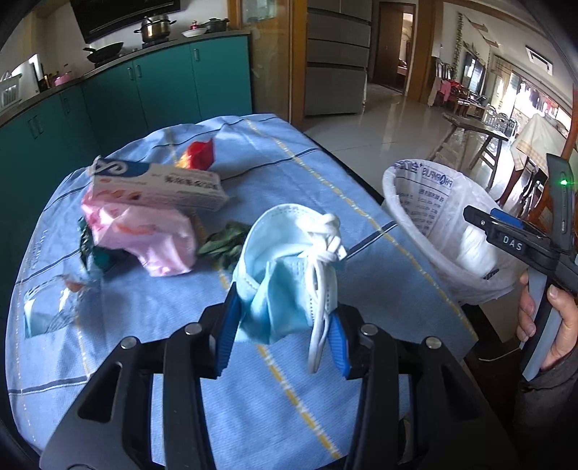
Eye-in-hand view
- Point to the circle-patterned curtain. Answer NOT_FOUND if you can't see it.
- NOT_FOUND
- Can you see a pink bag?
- Yes.
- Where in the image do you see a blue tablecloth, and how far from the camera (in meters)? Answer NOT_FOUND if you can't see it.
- (275,159), 0.301 m
